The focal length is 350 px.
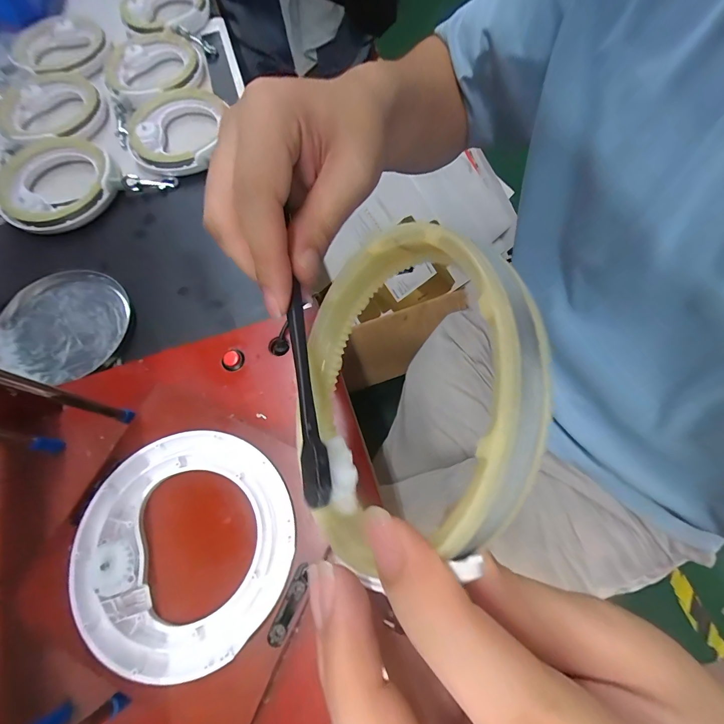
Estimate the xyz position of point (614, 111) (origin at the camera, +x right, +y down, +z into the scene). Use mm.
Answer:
(156, -155, 217)

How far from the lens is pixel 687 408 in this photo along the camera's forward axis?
27.3cm

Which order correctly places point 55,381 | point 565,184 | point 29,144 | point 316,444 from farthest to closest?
point 29,144 > point 55,381 > point 565,184 > point 316,444

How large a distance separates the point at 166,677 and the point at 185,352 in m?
0.21

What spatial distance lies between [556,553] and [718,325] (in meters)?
0.27

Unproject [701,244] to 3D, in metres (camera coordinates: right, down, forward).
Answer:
(0.204, -0.071, 0.211)

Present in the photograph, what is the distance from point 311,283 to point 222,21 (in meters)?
0.64

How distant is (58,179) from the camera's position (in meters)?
0.44

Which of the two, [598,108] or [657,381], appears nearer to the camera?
[598,108]

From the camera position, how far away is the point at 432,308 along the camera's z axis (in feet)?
2.73

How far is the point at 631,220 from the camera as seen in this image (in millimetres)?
241

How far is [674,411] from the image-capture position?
0.938ft

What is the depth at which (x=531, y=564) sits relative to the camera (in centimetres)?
36.6

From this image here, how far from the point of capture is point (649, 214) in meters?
0.23

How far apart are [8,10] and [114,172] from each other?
0.35 meters

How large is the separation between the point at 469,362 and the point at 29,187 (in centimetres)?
58.0

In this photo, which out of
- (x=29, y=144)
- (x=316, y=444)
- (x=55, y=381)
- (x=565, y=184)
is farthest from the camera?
(x=29, y=144)

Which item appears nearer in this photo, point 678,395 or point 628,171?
point 628,171

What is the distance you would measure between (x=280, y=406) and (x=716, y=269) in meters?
0.30

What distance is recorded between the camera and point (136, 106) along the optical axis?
0.46 m

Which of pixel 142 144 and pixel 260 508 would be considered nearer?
pixel 260 508

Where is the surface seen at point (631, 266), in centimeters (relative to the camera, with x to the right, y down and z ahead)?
(19.9, -7.0, 26.0)

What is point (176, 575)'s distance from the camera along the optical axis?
215 mm
